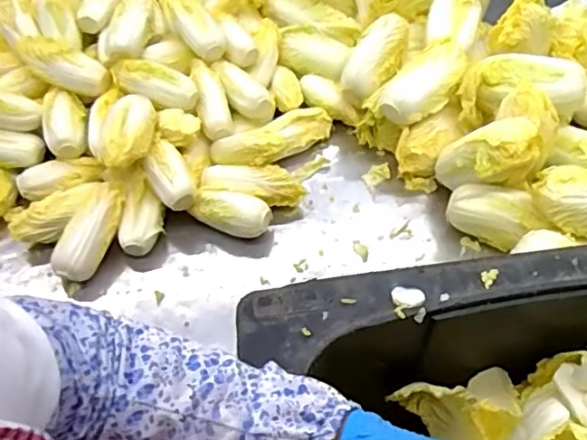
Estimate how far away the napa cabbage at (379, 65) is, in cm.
81.6
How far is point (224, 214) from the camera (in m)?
0.71
